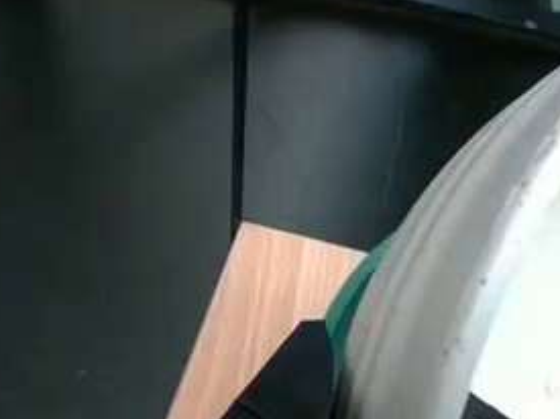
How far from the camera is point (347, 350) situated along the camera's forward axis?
9.5 cm

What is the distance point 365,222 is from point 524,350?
23.0cm

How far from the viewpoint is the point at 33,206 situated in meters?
0.36

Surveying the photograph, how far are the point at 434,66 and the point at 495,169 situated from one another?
15.07 inches

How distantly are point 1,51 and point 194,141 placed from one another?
14.6 cm

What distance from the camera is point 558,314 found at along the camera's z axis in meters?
0.14

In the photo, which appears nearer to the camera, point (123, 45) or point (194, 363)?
point (194, 363)

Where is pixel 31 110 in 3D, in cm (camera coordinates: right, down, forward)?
(-14.8, -5.9, 40.2)

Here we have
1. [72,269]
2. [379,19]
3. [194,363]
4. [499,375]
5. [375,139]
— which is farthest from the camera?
[379,19]

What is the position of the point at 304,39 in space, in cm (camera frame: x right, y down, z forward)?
(1.6, -11.4, 45.6)

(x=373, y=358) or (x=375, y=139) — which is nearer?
(x=373, y=358)

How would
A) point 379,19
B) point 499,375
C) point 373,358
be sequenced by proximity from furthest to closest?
point 379,19 > point 499,375 > point 373,358

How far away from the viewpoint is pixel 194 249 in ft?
1.14

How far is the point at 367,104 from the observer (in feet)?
1.38

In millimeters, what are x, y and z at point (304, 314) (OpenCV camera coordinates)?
(10, 45, 282)

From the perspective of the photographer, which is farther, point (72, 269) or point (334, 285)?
point (72, 269)

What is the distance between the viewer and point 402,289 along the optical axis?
0.09m

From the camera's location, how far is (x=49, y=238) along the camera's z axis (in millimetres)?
346

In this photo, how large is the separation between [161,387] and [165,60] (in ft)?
0.73

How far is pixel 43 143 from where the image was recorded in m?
0.39

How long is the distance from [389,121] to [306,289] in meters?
0.16

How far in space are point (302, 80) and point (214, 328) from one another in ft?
0.68

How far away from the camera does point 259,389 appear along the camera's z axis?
0.260ft
